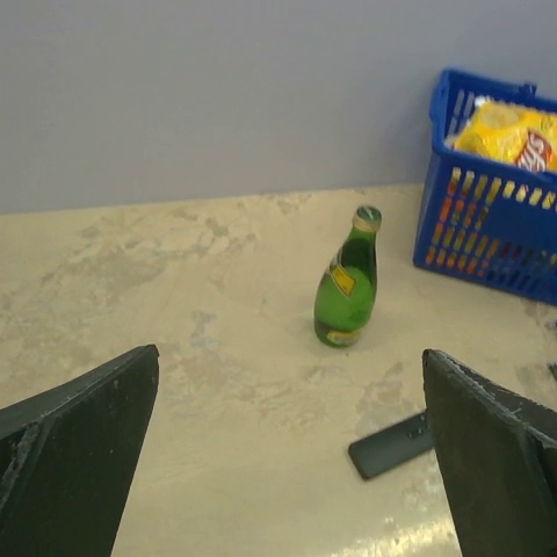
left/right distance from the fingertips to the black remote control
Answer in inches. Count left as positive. -2.9
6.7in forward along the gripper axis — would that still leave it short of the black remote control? no
